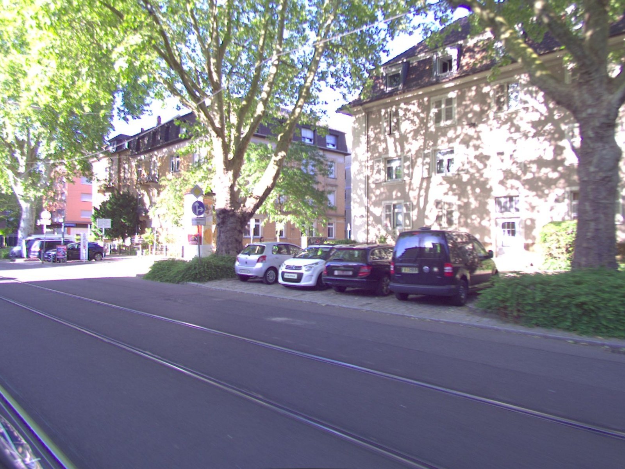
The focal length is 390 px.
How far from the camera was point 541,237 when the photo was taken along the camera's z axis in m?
19.1

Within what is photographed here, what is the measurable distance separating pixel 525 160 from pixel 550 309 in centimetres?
1465

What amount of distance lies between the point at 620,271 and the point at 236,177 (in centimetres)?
1358

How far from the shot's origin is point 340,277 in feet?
35.6

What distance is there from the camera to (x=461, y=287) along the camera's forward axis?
8956 millimetres

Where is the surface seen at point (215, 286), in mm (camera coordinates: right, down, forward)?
(-3447, 1793, 13849)

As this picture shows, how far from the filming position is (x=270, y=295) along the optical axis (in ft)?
37.7

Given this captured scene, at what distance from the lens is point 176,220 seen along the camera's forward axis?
34.6m

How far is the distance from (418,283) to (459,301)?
965 millimetres

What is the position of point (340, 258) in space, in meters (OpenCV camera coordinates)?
(0.80, 0.66, 10.91)

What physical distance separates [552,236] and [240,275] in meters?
12.9

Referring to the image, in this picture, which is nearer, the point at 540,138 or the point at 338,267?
the point at 338,267

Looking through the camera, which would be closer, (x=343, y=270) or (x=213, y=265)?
(x=343, y=270)

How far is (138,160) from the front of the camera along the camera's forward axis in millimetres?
47727

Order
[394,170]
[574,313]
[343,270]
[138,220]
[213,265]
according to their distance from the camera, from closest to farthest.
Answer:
[574,313], [343,270], [213,265], [394,170], [138,220]

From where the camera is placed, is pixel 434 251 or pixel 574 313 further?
pixel 434 251

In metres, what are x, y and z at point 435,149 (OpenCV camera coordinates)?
(7.16, -4.82, 22.73)

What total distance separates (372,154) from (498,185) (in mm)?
8136

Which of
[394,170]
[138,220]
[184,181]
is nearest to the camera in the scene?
[394,170]

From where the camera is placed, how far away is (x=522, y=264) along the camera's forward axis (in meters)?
19.2

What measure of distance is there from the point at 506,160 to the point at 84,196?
6607cm

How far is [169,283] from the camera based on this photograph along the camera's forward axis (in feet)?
49.2

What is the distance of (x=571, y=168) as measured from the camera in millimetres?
18346
